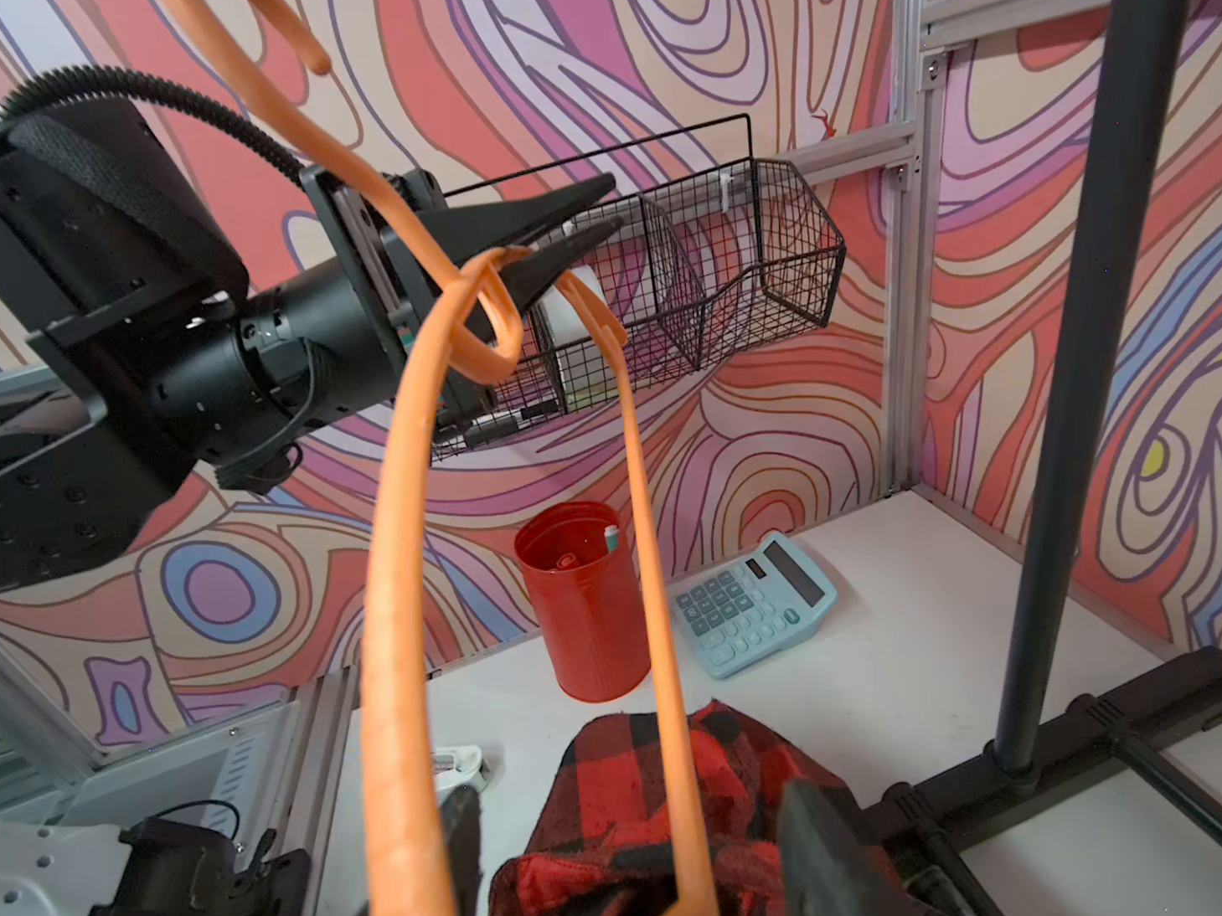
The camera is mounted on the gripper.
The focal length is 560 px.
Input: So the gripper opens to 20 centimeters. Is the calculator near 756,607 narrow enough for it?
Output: Yep
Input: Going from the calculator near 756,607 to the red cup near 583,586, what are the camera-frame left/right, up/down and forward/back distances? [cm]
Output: left: 16.9, up: 3.6, back: 9.7
